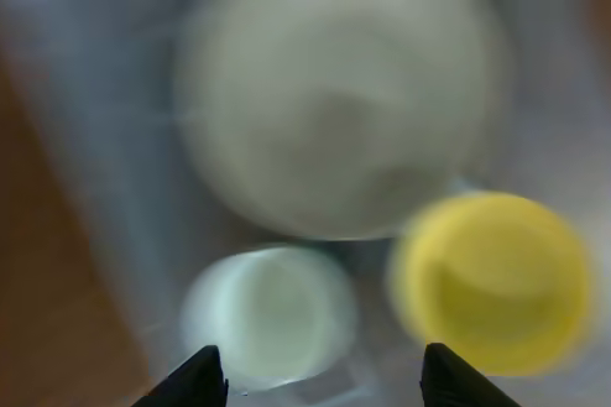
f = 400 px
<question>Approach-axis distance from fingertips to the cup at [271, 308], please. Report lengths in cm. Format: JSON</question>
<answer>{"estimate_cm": 16.3}</answer>
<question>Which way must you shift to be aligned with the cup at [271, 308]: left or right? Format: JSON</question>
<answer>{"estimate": "left"}</answer>
